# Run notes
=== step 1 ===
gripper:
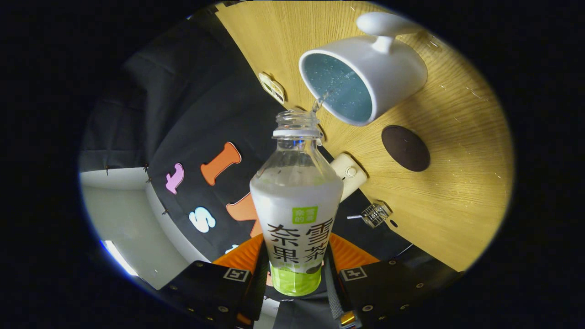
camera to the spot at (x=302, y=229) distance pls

The depth of the spot at (x=302, y=229) is 8 cm.

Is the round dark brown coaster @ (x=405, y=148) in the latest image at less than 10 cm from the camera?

no

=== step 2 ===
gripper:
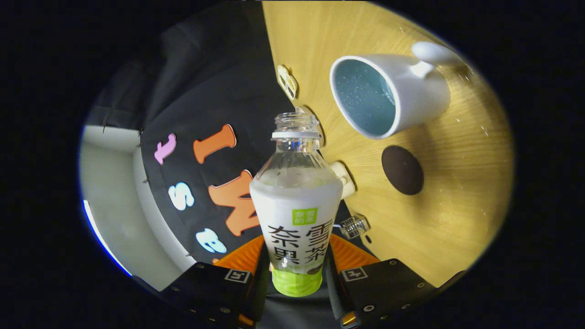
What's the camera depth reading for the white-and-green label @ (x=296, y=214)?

Looking through the camera, the white-and-green label @ (x=296, y=214) is about 8 cm away.

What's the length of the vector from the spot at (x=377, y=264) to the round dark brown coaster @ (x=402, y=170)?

Straight-line distance, the spot at (x=377, y=264) to the round dark brown coaster @ (x=402, y=170): 17 cm.

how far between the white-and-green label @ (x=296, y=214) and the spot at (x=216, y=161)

Measured in 3D, the distance from the white-and-green label @ (x=296, y=214) to the spot at (x=216, y=161) is 78 cm.

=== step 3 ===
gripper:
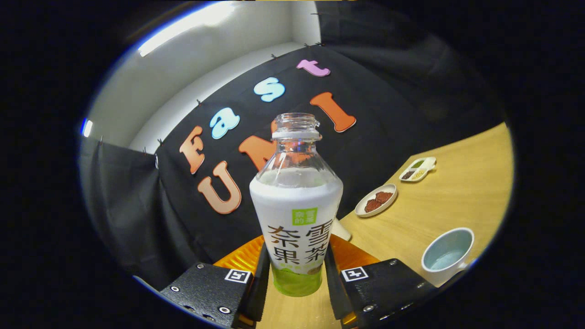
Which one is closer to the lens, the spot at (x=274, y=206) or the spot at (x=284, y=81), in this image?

Between the spot at (x=274, y=206) and the spot at (x=284, y=81), the one closer to the camera is the spot at (x=274, y=206).

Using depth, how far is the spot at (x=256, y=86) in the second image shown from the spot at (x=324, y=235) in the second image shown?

As the crow flies, the spot at (x=256, y=86) in the second image shown to the spot at (x=324, y=235) in the second image shown is 90 cm.

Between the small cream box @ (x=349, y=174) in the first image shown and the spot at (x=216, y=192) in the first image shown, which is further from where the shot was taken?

Checking the spot at (x=216, y=192) in the first image shown against the small cream box @ (x=349, y=174) in the first image shown, the farther from the camera turns out to be the spot at (x=216, y=192) in the first image shown.

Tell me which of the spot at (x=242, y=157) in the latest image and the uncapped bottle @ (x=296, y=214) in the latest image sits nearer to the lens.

Between the spot at (x=242, y=157) in the latest image and the uncapped bottle @ (x=296, y=214) in the latest image, the one more in the foreground is the uncapped bottle @ (x=296, y=214) in the latest image.

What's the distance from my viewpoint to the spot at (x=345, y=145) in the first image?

The camera sees the spot at (x=345, y=145) in the first image at a depth of 38 cm.

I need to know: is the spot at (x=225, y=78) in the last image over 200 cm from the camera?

no

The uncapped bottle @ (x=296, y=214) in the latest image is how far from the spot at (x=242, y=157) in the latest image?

Between the spot at (x=242, y=157) in the latest image and the uncapped bottle @ (x=296, y=214) in the latest image, the distance is 76 cm.

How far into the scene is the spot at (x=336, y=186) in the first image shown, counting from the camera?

The spot at (x=336, y=186) in the first image shown is at a depth of 8 cm.

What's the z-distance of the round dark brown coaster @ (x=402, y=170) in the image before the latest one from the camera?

From where the picture was taken, the round dark brown coaster @ (x=402, y=170) in the image before the latest one is about 18 cm away.

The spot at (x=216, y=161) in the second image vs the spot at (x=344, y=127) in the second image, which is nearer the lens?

Measured from the camera, the closer of the spot at (x=216, y=161) in the second image and the spot at (x=344, y=127) in the second image is the spot at (x=344, y=127) in the second image.

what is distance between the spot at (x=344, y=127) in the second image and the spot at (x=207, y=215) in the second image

The Euclidean distance from the spot at (x=344, y=127) in the second image to the spot at (x=207, y=215) in the second image measures 87 cm.

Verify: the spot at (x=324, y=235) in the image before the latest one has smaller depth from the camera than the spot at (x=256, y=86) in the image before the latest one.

yes

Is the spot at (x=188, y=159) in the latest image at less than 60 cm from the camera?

no

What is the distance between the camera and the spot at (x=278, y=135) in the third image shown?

Seen from the camera, the spot at (x=278, y=135) in the third image shown lies at a depth of 9 cm.

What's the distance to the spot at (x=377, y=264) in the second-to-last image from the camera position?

Along the camera's viewing axis, the spot at (x=377, y=264) in the second-to-last image is 6 cm out.

